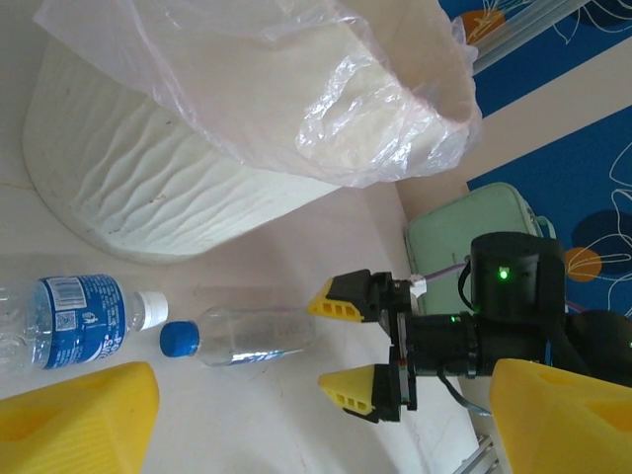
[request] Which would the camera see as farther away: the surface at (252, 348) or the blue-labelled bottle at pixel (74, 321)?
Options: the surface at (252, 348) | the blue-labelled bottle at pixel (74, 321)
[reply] the surface at (252, 348)
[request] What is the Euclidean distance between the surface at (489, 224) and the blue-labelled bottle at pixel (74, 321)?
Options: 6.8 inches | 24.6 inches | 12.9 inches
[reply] 24.6 inches
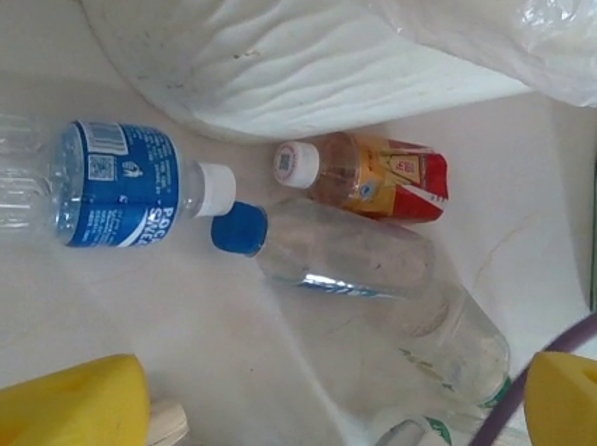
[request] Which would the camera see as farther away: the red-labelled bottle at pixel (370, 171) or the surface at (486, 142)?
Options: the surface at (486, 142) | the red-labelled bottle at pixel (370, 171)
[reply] the surface at (486, 142)
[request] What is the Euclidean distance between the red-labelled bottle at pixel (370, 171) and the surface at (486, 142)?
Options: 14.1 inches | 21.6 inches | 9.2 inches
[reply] 9.2 inches
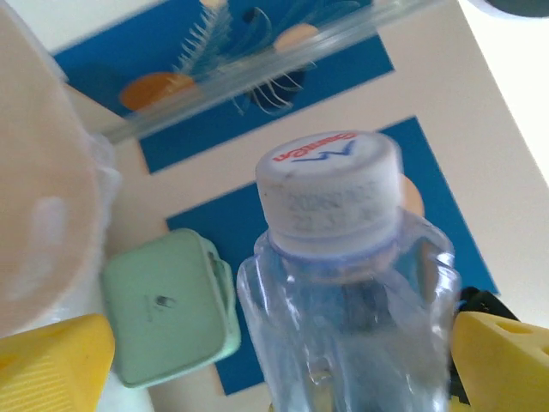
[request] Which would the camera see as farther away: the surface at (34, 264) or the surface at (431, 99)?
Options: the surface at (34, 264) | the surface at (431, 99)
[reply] the surface at (431, 99)
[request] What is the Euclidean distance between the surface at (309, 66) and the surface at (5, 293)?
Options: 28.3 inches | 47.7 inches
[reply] 28.3 inches
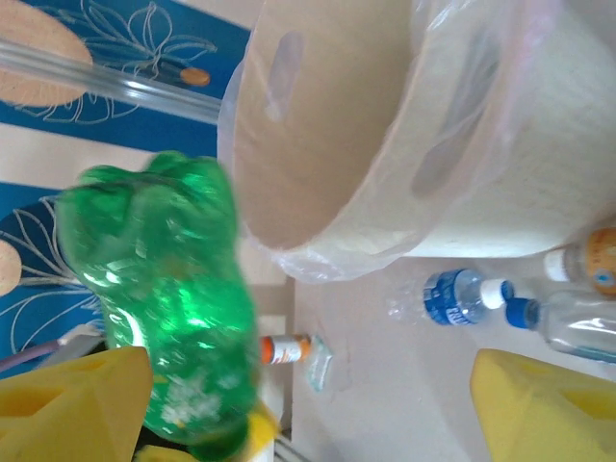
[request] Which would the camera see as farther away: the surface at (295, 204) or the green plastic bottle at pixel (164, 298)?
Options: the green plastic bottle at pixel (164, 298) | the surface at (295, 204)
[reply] the surface at (295, 204)
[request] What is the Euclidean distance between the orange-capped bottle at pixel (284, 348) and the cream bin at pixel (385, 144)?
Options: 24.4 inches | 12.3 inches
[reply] 24.4 inches
